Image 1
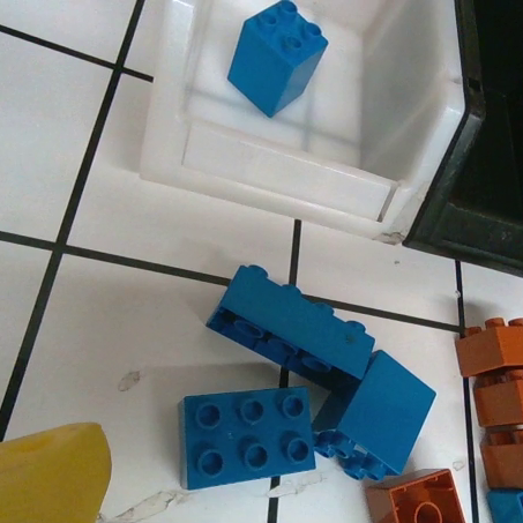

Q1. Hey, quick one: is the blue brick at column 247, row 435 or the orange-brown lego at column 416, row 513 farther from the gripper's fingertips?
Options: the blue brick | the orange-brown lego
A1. the orange-brown lego

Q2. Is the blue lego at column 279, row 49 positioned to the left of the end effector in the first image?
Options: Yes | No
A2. Yes

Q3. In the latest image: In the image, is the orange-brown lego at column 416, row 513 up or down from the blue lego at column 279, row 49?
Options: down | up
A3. down

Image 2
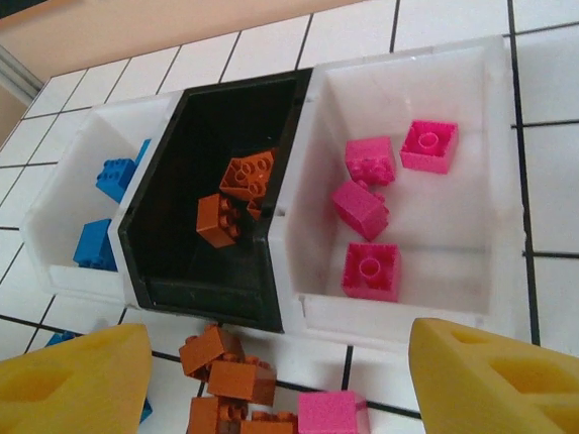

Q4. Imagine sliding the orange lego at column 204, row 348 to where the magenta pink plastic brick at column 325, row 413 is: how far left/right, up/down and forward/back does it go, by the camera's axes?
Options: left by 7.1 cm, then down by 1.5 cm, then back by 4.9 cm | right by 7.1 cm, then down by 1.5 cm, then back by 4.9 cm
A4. right by 7.1 cm, then down by 1.5 cm, then back by 4.9 cm

